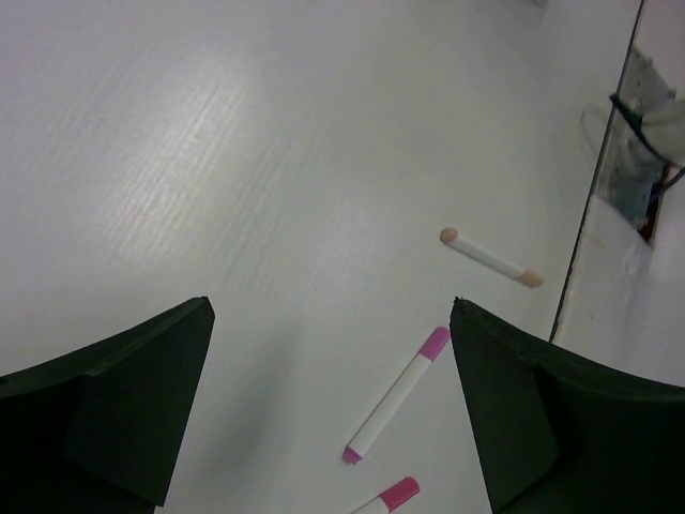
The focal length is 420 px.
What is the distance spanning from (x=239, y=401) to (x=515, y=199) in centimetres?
29.3

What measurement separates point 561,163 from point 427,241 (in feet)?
0.642

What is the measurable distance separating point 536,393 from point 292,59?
10.58 inches

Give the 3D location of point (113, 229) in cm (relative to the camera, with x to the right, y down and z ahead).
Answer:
(-12.7, -1.5, 22.8)

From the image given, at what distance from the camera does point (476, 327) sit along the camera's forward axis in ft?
0.393

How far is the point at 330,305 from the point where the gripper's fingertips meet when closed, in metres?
0.141

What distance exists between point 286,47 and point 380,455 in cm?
29.4

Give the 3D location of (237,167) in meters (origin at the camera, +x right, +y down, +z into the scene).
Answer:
(-0.069, -0.056, 0.263)

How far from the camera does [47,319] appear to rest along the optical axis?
21.2 cm

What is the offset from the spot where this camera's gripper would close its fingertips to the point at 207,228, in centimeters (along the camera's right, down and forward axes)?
(-7.7, -3.6, 10.3)

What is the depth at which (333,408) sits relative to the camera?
287mm

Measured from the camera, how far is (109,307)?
0.740 ft

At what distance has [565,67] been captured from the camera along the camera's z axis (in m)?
0.433

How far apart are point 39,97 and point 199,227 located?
10.2 cm

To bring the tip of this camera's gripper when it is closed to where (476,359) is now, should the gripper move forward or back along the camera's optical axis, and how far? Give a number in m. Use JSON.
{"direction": "back", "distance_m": 0.029}

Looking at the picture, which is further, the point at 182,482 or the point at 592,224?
the point at 592,224

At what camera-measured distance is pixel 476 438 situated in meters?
0.122

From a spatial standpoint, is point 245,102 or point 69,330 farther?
point 245,102

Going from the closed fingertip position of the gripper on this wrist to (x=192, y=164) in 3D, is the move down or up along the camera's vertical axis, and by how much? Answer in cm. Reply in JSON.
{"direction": "up", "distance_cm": 7.4}

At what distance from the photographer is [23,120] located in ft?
0.691

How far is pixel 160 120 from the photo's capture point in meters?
0.242

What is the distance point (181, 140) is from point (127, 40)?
0.201ft

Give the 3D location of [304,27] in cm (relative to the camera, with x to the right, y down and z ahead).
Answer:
(-2.9, -16.0, 29.0)

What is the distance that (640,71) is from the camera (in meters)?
0.497

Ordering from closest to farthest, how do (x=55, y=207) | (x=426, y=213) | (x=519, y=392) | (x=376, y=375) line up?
1. (x=519, y=392)
2. (x=55, y=207)
3. (x=376, y=375)
4. (x=426, y=213)

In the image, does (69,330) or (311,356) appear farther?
(311,356)

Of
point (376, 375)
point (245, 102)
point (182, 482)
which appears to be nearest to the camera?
point (182, 482)
